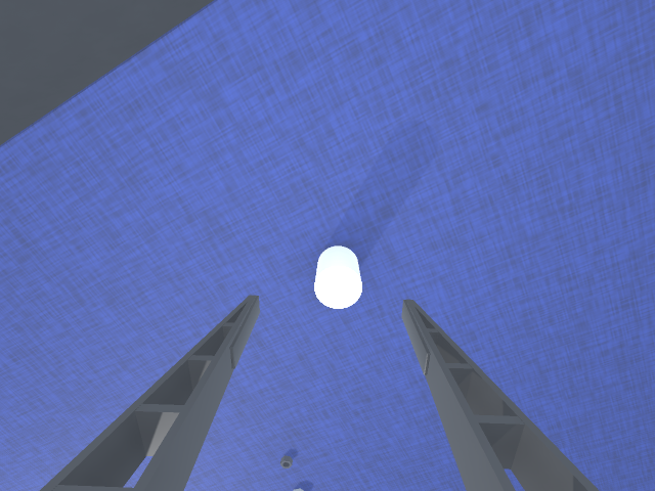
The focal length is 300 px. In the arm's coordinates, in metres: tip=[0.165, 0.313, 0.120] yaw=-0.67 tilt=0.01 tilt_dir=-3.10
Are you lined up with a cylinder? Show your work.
Cylinder: at (338, 277)
Going straight down, the gripper lands at: (331, 277)
Error right in the image ≈ 0.004 m
Error up in the image ≈ 0.000 m
Image right, in the arm's axes = (cos(yaw), sin(yaw)) = (cos(-0.67), sin(-0.67)) = (0.784, -0.621)
Image up, in the arm's axes = (-sin(yaw), cos(yaw)) = (0.621, 0.784)
Move = error right × image right + error up × image up = 0.004 × (0.784, -0.621) + 0.000 × (0.621, 0.784) = (0.003, -0.002) m
New position = tip + move = (0.165, 0.313) + (0.003, -0.002) = (0.168, 0.311) m
Length of the move = √(0.003² + (-0.002)²) = 0.004 m
Lined up (within 0.02 m)? 0.004 < 0.02, so yes
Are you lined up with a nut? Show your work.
Nut: at (286, 461)
Going straight down, the gripper lands at: (331, 277)
Error right in the image ≈ -0.037 m
Error up in the image ≈ -0.204 m
Image right, in the arm's axes = (cos(yaw), sin(yaw)) = (cos(-0.67), sin(-0.67)) = (0.784, -0.621)
Image up, in the arm's axes = (-sin(yaw), cos(yaw)) = (0.621, 0.784)
Move = error right × image right + error up × image up = -0.037 × (0.784, -0.621) + (-0.204) × (0.621, 0.784) = (-0.156, -0.137) m
New position = tip + move = (0.165, 0.313) + (-0.156, -0.137) = (0.009, 0.176) m
Length of the move = √((-0.156)² + (-0.137)²) = 0.208 m
Lined up (within 0.02 m)? 0.208 ≥ 0.02, so no
